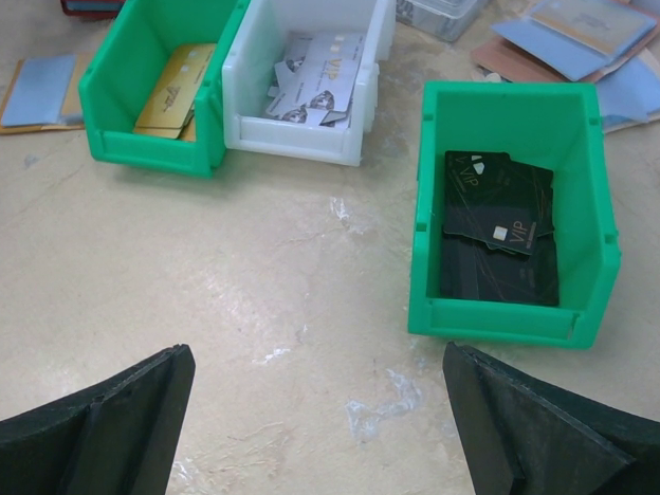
In this image, the spot at pixel (145, 40) is behind the spot at pixel (322, 416) by roughly 11.8 centimeters.
The camera depth at the spot at pixel (256, 234) is 39.8 centimeters.
The distance between the lens and the spot at pixel (83, 326) is 38.0 centimeters.
As the crow flies, the spot at pixel (145, 40) to the spot at pixel (83, 326) is 27.8 centimeters.
When the spot at pixel (111, 241) and the spot at pixel (535, 407) are compared by camera distance, the farther is the spot at pixel (111, 241).
The 3D distance between the spot at pixel (256, 234) and the spot at pixel (111, 241) comes to 13.5 centimeters.
